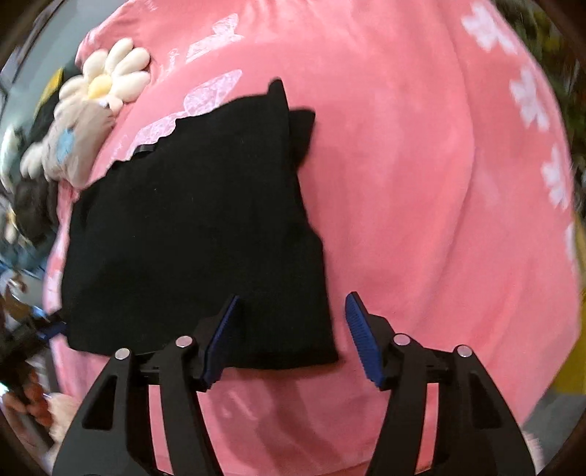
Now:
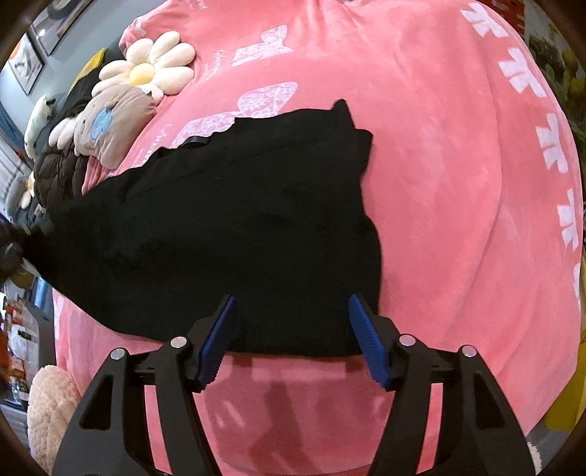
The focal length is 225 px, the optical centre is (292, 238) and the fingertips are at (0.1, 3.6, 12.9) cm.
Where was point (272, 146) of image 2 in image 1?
[207, 147]
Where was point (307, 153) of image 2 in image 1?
[240, 145]
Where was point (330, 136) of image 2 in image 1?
[263, 123]
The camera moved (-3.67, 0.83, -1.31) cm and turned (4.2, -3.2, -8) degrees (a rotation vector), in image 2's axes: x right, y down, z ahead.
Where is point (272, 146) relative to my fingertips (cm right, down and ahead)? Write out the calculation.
Same point in image 1: (207, 147)
Lens distortion: too large to triangulate
Depth ≈ 21.5 cm
Right of the camera ≈ -2.0 cm
Down from the camera ≈ -9.4 cm
Offset = (right, down, depth) - fingertips = (-2.0, -9.4, 21.5) - (0.1, 3.6, 12.9) = (-2.1, -13.0, 8.6) cm
Between the fingers? no
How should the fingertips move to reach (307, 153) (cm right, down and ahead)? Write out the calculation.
Same point in image 1: (240, 145)
Lens distortion: too large to triangulate
Depth ≈ 20.1 cm
Right of the camera ≈ 1.4 cm
Down from the camera ≈ -8.1 cm
Offset = (right, down, depth) - fingertips = (1.4, -8.1, 20.1) - (0.1, 3.6, 12.9) = (1.3, -11.7, 7.2) cm
Between the fingers? no
